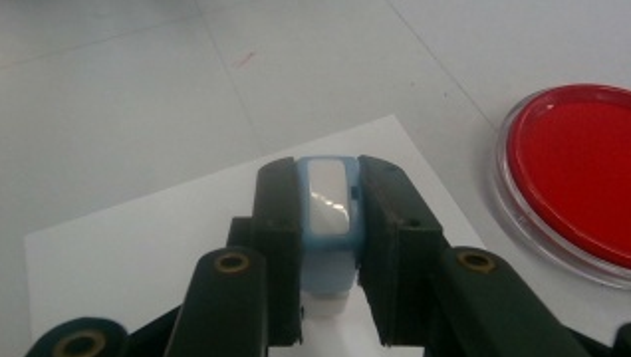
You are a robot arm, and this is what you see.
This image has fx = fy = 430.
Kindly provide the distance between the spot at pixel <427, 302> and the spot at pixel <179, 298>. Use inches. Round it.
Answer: 4 in
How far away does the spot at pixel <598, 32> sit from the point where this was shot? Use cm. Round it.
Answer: 21 cm
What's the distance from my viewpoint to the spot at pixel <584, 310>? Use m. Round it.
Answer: 0.14 m
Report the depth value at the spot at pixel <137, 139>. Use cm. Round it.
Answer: 17 cm
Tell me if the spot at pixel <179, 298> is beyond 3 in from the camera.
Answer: Yep
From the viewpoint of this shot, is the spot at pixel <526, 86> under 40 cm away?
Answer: Yep
